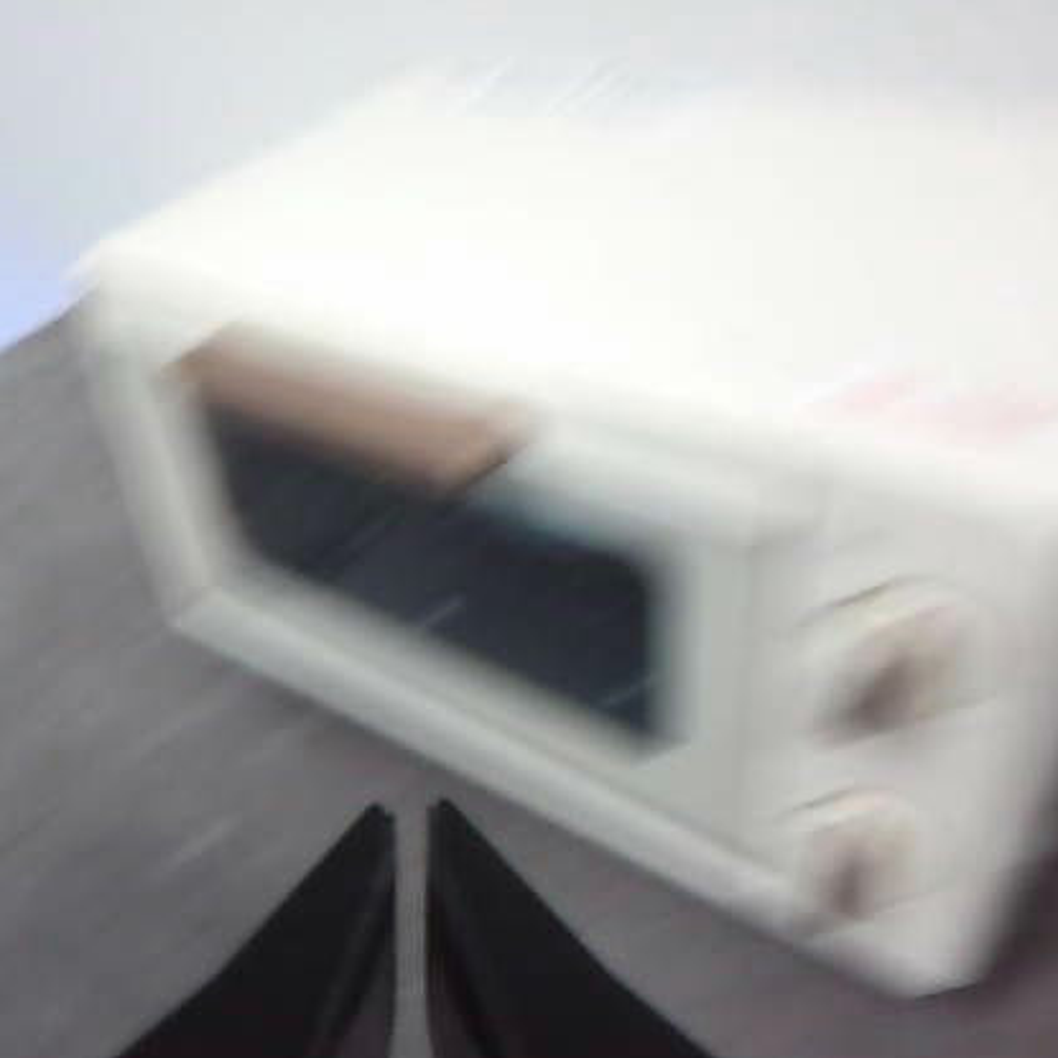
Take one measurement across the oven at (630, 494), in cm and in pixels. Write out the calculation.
True span ≈ 28.6 cm
Edges: (611, 851), (652, 100)
Apparent span = √((652 − 611)² + (851 − 100)²) = 752 px
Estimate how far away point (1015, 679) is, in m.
0.266
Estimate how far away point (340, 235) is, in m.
0.394
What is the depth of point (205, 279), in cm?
38.4
